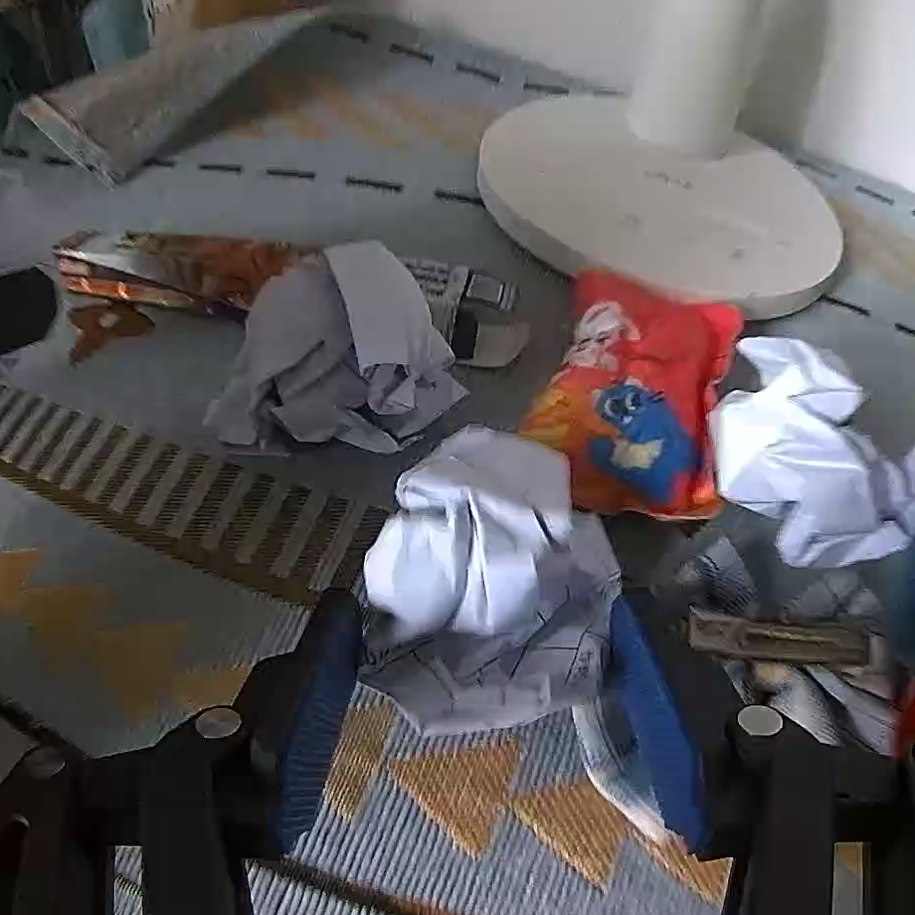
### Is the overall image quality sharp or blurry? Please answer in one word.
Blurry

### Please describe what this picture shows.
The picture shows a gripper with black and blue jaws around crumpled paper above a patterned rug, with more crumpled paper, a red packet with a blue cartoon character and other items scattered nearby.

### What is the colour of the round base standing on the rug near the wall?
White or off-white

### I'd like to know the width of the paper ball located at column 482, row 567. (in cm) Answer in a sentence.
To fit around the paper ball located at column 482, row 567, the fingers should spread 5.0 centimeters.

